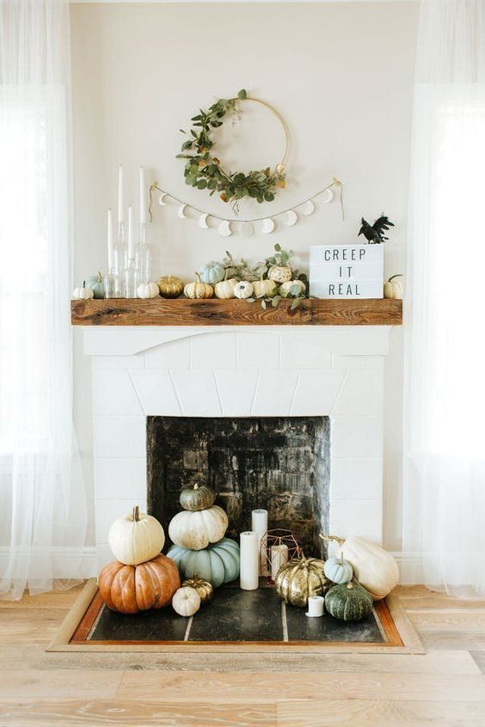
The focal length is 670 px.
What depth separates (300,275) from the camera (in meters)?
2.87

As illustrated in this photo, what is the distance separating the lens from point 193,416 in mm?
2941

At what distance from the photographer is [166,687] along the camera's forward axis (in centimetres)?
219

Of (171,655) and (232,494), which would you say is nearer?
(171,655)

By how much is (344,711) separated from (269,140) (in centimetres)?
221

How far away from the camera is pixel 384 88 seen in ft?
9.42

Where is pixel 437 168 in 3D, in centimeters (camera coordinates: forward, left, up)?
(281, -82, 82)

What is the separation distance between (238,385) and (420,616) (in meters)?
1.21

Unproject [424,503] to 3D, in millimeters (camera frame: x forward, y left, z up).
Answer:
(2920, -797, -612)

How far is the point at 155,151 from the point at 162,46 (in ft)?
1.45

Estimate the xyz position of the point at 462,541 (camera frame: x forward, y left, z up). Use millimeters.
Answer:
(2914, -961, -780)

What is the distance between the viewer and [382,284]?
279cm

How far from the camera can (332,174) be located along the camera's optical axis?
2902mm

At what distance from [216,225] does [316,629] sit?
1.72m

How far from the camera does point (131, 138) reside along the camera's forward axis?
2.90 metres

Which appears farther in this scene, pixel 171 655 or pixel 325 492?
pixel 325 492

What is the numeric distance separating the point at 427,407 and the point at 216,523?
1.05 metres

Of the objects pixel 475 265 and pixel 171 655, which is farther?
pixel 475 265

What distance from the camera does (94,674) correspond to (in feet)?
7.45

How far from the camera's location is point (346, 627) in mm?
2568

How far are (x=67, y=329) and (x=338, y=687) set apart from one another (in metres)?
1.76
